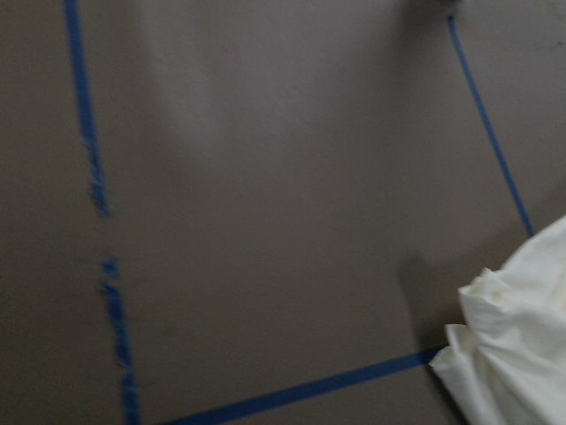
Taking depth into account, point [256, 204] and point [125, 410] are 18 cm apart.
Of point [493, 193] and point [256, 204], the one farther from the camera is point [493, 193].
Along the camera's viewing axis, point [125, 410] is 28 cm out.
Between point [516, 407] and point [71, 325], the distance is 36 cm.
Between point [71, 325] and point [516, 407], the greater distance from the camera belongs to point [516, 407].
